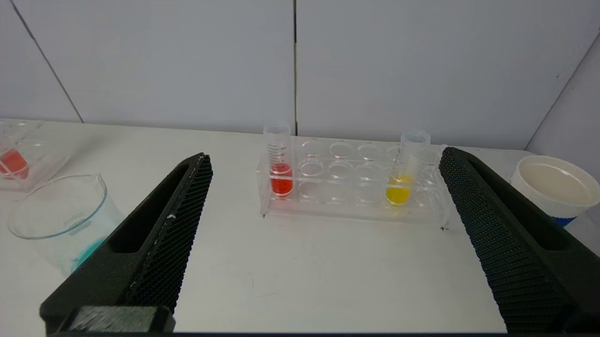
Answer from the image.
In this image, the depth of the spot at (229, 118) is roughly 20.8 inches.
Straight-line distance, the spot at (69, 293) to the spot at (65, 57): 22.0 inches.
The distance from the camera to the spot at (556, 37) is 15.8 inches.
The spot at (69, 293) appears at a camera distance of 2.6 inches.
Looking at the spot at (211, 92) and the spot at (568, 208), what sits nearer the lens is the spot at (568, 208).
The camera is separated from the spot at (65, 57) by 18.7 inches.
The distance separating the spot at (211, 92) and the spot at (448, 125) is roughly 15.5 inches.
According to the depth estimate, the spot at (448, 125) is 19.8 inches from the camera.
